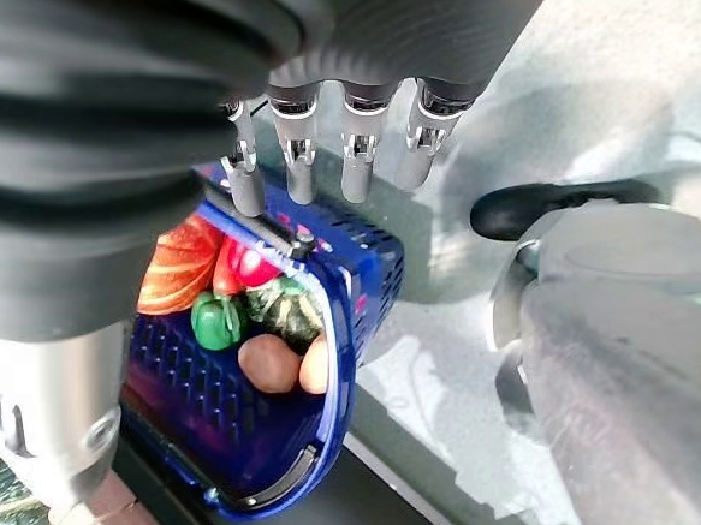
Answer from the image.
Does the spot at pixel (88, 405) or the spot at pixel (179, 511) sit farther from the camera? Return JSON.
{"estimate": "spot at pixel (179, 511)"}
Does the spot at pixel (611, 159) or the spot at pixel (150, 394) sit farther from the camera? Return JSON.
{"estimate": "spot at pixel (611, 159)"}
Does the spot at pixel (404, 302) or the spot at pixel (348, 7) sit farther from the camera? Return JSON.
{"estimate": "spot at pixel (404, 302)"}
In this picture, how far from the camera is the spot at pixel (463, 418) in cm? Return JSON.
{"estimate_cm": 69.7}
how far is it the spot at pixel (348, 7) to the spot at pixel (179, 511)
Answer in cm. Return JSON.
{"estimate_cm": 45.9}
